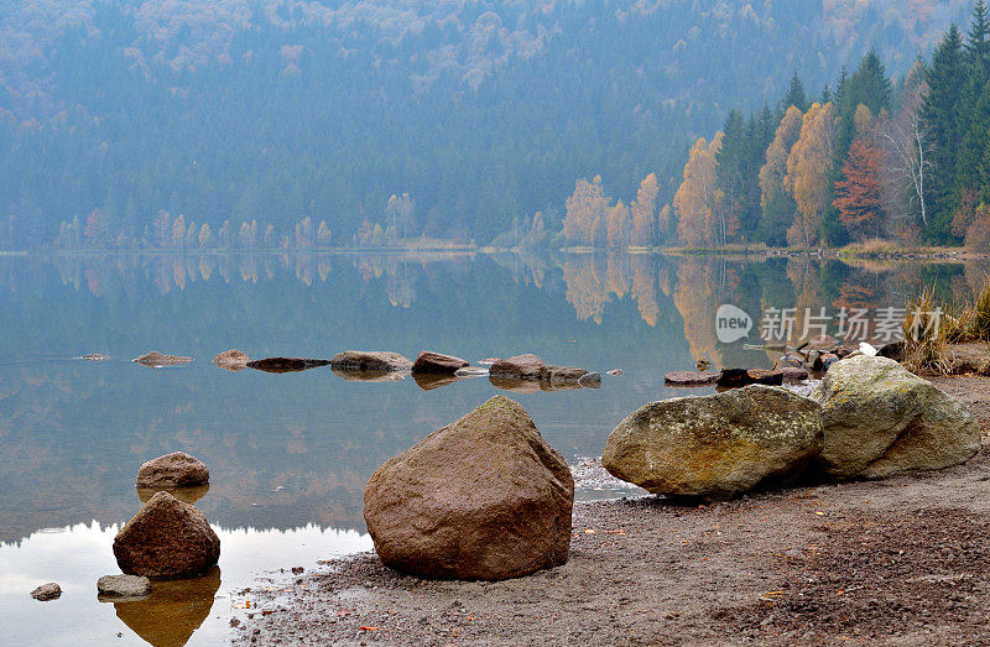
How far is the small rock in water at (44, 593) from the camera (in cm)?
756.2
